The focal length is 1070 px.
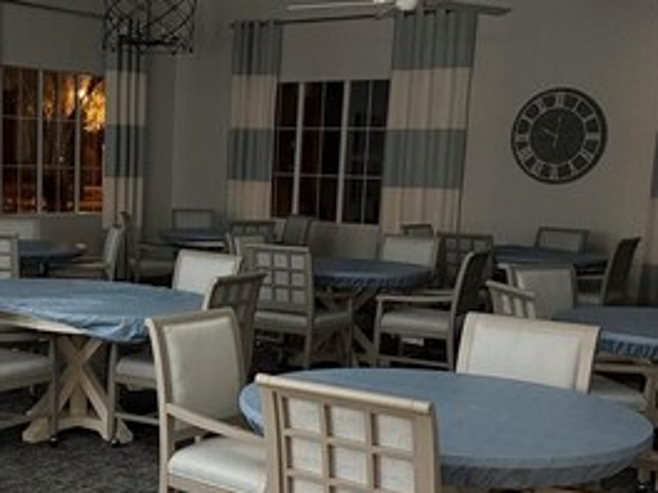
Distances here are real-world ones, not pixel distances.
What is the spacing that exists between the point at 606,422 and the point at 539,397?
0.28 meters

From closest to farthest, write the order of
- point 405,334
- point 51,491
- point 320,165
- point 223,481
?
point 223,481
point 51,491
point 405,334
point 320,165

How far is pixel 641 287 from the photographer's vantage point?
8.74 metres

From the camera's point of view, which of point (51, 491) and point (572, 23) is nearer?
point (51, 491)

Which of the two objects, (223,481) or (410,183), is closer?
(223,481)

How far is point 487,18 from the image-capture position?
30.7 ft

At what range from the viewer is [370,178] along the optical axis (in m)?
10.1

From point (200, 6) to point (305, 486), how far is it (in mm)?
8986

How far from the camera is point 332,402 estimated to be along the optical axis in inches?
96.4

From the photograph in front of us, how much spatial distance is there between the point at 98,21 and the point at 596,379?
6945mm

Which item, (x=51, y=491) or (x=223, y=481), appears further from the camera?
(x=51, y=491)

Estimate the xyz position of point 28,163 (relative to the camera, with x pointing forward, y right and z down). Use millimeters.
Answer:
(9736, -2775, -783)

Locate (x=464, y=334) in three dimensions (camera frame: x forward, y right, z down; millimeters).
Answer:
(3862, 462, 313)

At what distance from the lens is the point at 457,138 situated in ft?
31.0

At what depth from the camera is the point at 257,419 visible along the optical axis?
301cm

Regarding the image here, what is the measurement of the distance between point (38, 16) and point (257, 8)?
7.15ft

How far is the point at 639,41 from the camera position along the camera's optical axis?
8.78 metres

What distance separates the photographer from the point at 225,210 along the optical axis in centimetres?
1077

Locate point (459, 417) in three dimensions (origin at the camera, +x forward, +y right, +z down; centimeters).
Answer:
(294, 34, 46)

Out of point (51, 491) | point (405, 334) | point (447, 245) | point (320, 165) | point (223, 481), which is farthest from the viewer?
point (320, 165)

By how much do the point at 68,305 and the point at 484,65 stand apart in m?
5.40

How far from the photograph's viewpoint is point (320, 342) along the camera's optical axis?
6.99 m

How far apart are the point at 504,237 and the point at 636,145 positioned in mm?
1241
